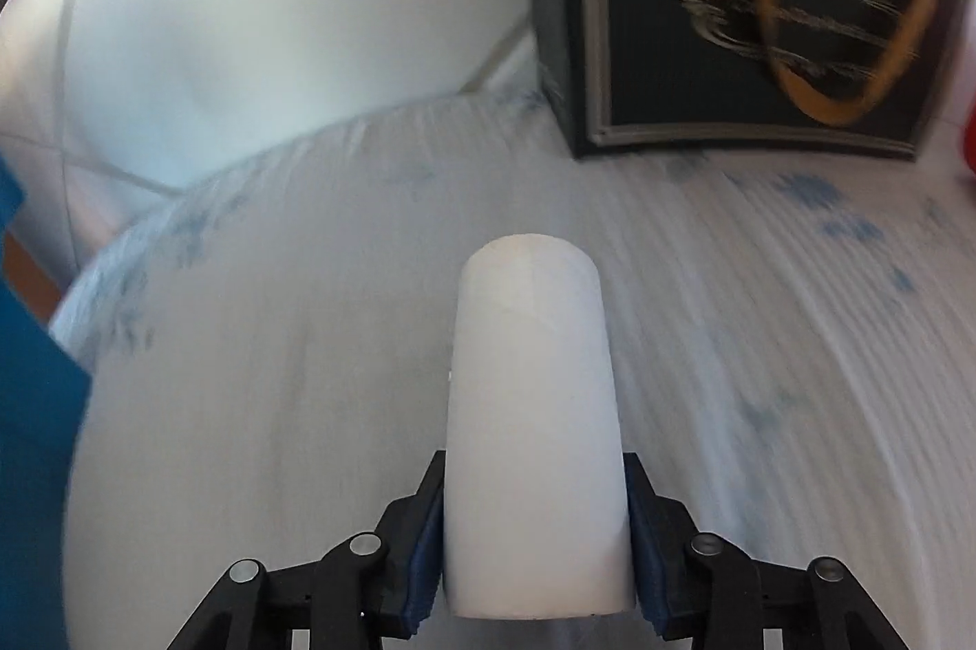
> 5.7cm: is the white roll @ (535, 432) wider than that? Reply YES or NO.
NO.
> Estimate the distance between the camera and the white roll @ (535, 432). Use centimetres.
9.7
